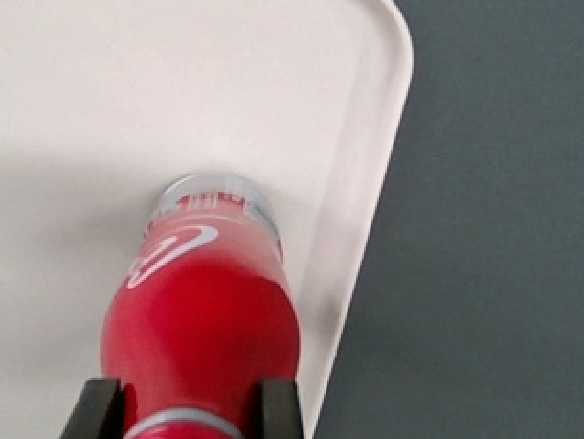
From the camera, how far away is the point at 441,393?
343mm

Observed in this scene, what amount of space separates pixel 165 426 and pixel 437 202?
20.6cm

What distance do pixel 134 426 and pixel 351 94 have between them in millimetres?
190

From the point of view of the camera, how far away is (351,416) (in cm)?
33.9

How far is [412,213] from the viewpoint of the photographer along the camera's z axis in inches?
12.42

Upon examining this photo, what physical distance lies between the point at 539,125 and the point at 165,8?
16.1cm

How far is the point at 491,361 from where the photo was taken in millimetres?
342

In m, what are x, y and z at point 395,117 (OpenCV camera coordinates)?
(0.041, -0.041, 0.300)

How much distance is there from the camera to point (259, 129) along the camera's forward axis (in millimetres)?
293

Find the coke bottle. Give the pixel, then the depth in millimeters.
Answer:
[186, 388], 148 millimeters

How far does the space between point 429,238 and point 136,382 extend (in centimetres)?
19.0

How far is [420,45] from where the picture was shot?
0.296 metres

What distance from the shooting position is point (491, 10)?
0.296 m

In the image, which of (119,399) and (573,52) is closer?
(119,399)

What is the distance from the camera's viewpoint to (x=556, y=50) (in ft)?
1.002

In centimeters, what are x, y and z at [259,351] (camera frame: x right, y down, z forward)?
(-0.8, 2.9, 16.8)

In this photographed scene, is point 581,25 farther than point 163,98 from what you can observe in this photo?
Yes

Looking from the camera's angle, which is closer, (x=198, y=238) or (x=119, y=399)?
(x=119, y=399)
